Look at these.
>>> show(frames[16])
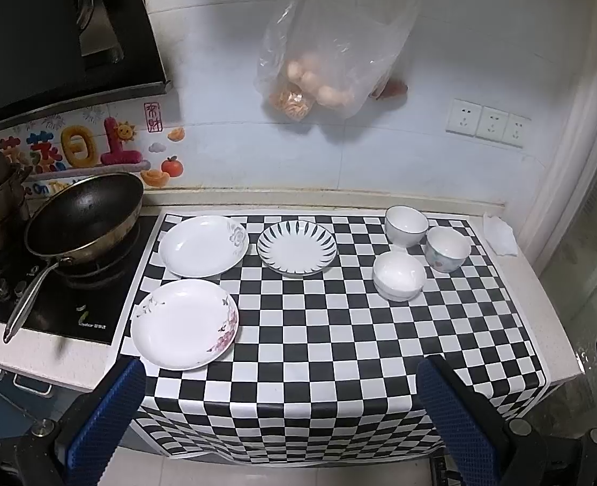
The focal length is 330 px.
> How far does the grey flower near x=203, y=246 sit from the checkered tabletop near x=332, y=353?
0.387 m
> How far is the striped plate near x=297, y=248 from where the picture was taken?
0.754 m
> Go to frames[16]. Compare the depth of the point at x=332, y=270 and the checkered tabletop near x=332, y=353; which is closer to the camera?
The checkered tabletop near x=332, y=353
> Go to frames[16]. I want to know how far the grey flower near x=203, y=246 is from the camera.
0.743 m
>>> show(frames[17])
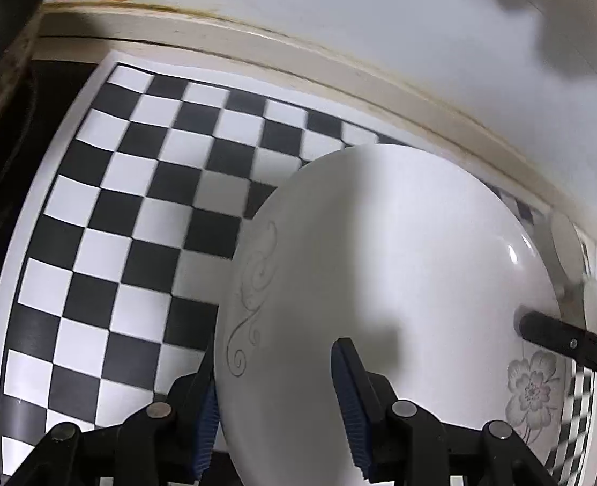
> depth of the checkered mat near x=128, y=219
0.251 m
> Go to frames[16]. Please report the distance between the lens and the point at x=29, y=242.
0.522 m
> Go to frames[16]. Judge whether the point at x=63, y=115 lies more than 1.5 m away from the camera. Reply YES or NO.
NO
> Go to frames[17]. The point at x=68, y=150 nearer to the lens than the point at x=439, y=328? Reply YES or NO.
NO
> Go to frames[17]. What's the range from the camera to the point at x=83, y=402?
0.190 m
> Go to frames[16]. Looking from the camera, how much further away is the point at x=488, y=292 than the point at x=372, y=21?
0.159 m
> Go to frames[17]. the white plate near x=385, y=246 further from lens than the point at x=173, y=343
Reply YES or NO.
NO
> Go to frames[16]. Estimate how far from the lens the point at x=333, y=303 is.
0.637 m
